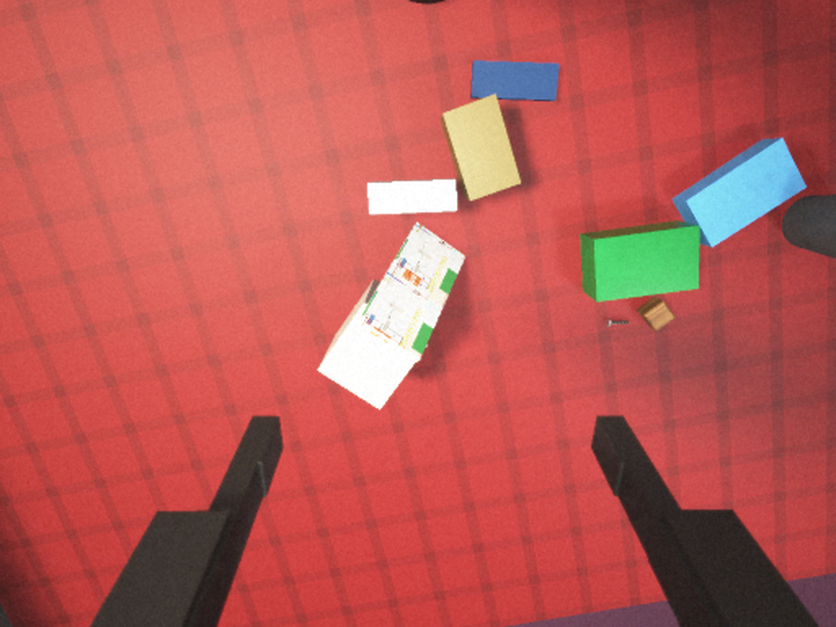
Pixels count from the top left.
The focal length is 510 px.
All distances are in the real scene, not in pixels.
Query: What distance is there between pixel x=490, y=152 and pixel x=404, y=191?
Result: 2.6 in
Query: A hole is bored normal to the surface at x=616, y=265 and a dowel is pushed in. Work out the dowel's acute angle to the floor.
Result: 90°
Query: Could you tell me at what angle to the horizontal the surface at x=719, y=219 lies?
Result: 0°
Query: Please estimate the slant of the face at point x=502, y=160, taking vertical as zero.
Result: 90°
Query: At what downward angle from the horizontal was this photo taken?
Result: 74°
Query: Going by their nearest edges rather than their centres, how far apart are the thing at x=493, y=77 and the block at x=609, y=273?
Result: 4.2 in
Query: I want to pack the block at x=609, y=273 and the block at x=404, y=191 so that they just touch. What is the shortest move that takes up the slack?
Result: 4.3 in
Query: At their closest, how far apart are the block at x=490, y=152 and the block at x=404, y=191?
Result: 0.2 in
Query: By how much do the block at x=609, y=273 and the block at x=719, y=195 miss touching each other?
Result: 0.2 in
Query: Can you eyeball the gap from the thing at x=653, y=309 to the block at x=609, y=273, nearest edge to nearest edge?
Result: 0.5 in
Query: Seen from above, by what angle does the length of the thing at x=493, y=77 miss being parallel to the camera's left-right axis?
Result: 2°
